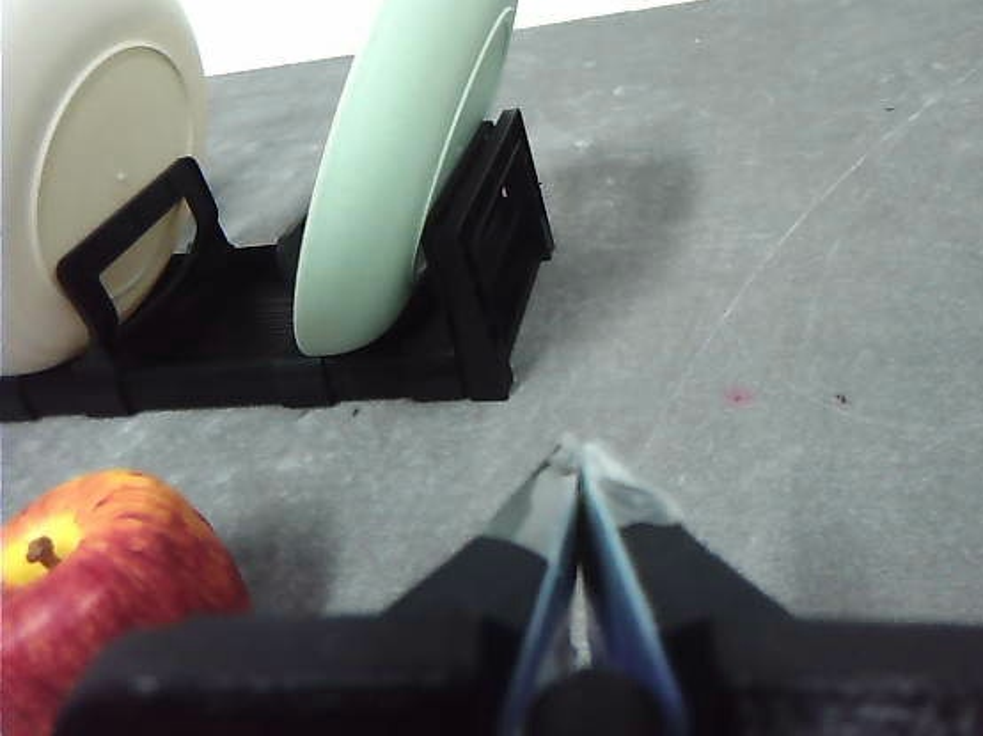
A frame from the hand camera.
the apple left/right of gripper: left
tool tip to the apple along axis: 5.5 cm
